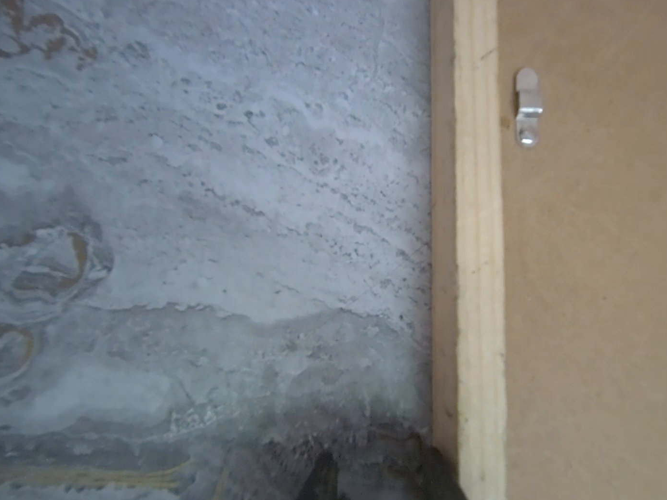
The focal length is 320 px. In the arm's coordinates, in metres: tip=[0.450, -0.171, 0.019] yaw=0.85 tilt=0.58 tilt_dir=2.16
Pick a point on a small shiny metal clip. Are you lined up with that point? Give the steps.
Small shiny metal clip: pixel (528, 81)
Going straight down, the gripper lands at: (372, 461)
Offset right in the picture ≈ 0.051 m
Offset up in the picture ≈ 0.115 m
Picture right, in the arm's axes = (cos(yaw), sin(yaw)) = (cos(0.85), sin(0.85)) = (0.660, 0.751)
Picture up, in the arm's axes = (-sin(yaw), cos(yaw)) = (-0.751, 0.660)
Move = offset right × picture right + offset up × picture up = 0.051 × (0.660, 0.751) + 0.115 × (-0.751, 0.660) = (-0.053, 0.114) m
Target = tip + move = (0.450, -0.171) + (-0.053, 0.114) = (0.397, -0.057) m
Length of the move = √((-0.053)² + 0.114²) = 0.126 m
Lined up (within 0.02 m)? 0.126 ≥ 0.02, so no
